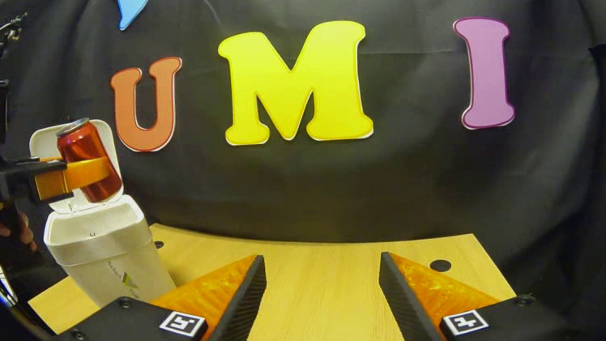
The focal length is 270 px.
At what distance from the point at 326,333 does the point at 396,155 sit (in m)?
0.460

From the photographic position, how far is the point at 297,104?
0.562 meters

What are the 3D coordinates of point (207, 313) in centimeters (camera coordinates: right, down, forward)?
(-4.1, 6.8, 8.7)

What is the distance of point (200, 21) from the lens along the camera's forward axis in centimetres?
55.9

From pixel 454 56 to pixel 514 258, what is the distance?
767 millimetres

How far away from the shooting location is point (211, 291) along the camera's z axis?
0.107 meters

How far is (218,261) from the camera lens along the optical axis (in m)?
0.655

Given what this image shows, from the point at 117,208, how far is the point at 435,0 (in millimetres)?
895

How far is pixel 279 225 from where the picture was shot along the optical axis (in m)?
0.716

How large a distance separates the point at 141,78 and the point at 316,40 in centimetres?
54.1

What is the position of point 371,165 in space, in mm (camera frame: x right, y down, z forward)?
(157, -11, 580)

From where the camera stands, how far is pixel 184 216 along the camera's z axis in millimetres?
764

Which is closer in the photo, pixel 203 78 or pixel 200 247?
pixel 203 78

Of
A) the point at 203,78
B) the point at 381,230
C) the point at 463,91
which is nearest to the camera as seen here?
the point at 463,91

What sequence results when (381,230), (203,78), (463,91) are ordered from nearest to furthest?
(463,91), (203,78), (381,230)

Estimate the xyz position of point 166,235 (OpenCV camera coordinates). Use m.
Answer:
(-0.470, 0.261, 0.780)

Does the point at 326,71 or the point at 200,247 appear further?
the point at 200,247

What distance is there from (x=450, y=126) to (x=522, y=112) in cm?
22.5

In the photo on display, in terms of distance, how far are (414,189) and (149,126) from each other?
2.502 ft

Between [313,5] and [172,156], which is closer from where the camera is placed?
[313,5]

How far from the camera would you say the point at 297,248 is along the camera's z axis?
28.23 inches

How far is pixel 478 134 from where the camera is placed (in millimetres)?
507

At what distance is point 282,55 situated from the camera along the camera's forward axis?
0.539 meters
